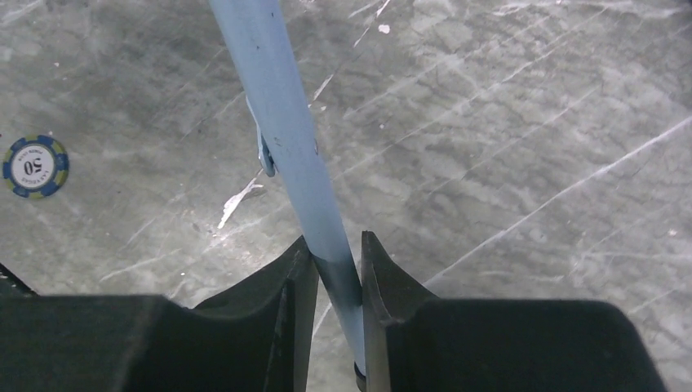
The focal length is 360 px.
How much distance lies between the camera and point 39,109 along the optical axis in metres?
0.222

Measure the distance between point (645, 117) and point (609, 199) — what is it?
0.053 metres

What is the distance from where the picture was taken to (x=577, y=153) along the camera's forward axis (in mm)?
203

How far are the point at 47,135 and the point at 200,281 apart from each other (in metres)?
0.136

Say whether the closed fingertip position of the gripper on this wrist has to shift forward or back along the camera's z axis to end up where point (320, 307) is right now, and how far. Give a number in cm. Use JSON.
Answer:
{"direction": "forward", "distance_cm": 5.4}

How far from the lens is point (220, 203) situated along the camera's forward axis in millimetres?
211

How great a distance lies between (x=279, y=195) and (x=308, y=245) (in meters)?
0.095

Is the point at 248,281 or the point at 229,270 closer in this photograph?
the point at 248,281

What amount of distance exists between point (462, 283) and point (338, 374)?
8.7 cm

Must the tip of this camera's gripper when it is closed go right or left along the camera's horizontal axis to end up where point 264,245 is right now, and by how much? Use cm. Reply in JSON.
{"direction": "left", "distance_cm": 4.6}

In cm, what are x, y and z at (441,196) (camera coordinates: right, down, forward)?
(5.1, 0.1, 20.5)

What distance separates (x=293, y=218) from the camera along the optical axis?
20.8 centimetres

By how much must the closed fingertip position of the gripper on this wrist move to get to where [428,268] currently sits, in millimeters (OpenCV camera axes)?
(49, 23, 53)

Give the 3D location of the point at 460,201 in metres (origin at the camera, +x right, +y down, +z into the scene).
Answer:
(0.062, 0.004, 0.204)

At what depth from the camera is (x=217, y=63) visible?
218mm

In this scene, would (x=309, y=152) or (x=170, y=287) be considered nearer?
(x=309, y=152)

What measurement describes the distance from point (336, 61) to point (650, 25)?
186mm

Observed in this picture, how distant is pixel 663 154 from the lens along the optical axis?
0.656 feet

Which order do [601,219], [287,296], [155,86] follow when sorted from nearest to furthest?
[287,296], [601,219], [155,86]

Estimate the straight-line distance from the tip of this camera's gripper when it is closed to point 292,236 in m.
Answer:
0.065

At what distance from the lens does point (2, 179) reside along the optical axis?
0.219 metres

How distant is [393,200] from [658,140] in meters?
0.156

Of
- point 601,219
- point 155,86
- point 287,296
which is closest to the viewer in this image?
point 287,296

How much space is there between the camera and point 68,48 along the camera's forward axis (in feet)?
0.736

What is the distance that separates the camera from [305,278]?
0.377 ft

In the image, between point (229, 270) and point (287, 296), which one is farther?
point (229, 270)

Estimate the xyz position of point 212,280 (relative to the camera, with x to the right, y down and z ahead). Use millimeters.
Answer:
(-82, 51, 208)
